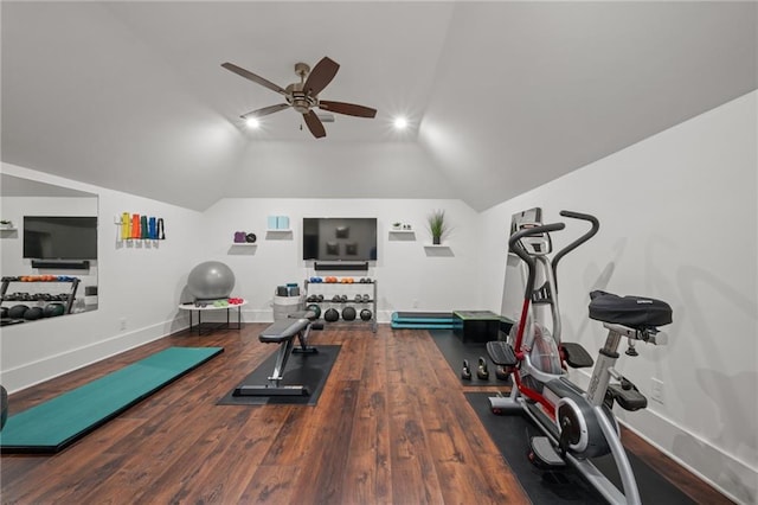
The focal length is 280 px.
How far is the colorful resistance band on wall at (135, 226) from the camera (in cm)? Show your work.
Opposite edges: (135, 213), (135, 239)
Actual span ≈ 35.2 cm
Apparent span = 239 - 213 = 26 px
Distance from the camera = focal length * actual span / apparent span = 280 * 35.2 / 26 = 379.1 cm
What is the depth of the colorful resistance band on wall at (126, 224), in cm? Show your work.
Opposite edges: (126, 212), (126, 240)
Actual span ≈ 36.5 cm
Apparent span = 240 - 212 = 28 px
Distance from the camera = focal length * actual span / apparent span = 280 * 36.5 / 28 = 365.0 cm
